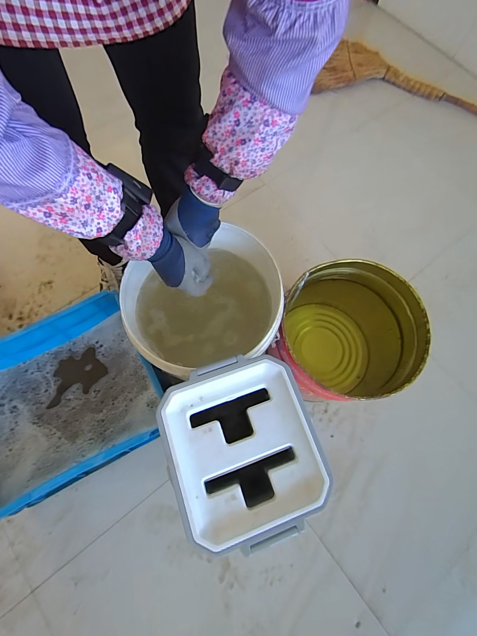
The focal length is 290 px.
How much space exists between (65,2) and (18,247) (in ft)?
2.48

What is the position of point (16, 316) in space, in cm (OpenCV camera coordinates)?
(-67.7, -0.5, 88.1)

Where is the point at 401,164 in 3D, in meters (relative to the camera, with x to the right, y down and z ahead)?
(0.763, -0.716, 1.348)

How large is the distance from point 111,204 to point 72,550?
0.82m

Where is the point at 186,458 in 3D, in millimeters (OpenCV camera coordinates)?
(-70, 189, 388)

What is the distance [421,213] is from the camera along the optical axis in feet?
4.24

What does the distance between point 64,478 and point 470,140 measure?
1896 millimetres

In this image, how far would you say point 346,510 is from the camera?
0.75 metres

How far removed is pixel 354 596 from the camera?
682 mm

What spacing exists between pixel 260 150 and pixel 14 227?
968 mm

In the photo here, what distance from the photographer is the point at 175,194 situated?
26.21 inches

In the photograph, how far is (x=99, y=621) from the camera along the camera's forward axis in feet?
2.15

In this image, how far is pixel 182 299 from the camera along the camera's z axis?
24.73 inches

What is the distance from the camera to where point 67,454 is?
65.5 centimetres

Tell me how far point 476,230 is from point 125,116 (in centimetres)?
183.1

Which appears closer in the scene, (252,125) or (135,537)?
(252,125)

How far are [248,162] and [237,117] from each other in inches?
1.96

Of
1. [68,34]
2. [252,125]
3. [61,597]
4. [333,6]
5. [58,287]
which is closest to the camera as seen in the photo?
[333,6]

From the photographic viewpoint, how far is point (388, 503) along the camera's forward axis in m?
0.76

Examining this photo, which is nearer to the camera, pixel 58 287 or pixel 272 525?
pixel 272 525

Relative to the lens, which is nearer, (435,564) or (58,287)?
(435,564)

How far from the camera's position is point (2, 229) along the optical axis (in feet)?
3.12

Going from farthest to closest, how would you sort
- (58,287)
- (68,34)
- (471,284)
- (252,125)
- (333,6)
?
1. (471,284)
2. (58,287)
3. (68,34)
4. (252,125)
5. (333,6)
